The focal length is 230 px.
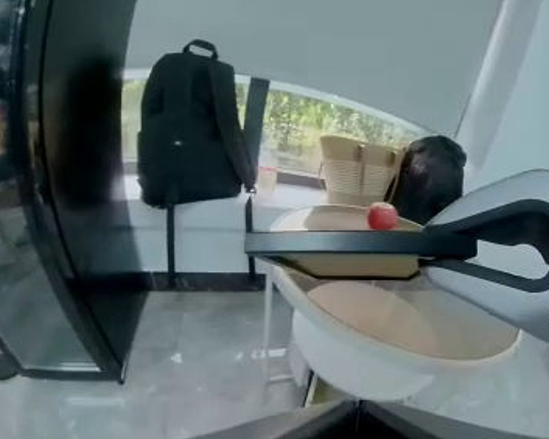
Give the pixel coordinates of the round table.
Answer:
(366, 363)

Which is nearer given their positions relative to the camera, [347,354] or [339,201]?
[347,354]

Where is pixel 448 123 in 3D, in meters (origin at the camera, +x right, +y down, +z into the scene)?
(0.819, -0.549, 0.995)

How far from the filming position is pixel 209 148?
0.830 m

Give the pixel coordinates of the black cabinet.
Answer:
(47, 172)

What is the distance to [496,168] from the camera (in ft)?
2.745

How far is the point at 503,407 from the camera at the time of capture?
0.420 meters

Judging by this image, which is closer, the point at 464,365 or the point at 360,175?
the point at 464,365

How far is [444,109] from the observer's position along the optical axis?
0.968 meters

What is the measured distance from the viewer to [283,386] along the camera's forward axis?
61.8 cm

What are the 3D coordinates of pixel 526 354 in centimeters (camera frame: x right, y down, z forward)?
(132.2, 66.3, 63.5)

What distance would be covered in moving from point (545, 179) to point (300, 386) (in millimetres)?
691

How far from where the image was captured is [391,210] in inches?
22.78

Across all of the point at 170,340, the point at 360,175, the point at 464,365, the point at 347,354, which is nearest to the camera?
the point at 464,365

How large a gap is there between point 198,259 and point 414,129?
1173 millimetres

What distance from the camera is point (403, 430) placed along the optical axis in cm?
5.0

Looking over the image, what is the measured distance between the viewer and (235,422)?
51.5 centimetres

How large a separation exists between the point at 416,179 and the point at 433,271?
887 millimetres

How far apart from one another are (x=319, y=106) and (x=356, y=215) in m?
0.640
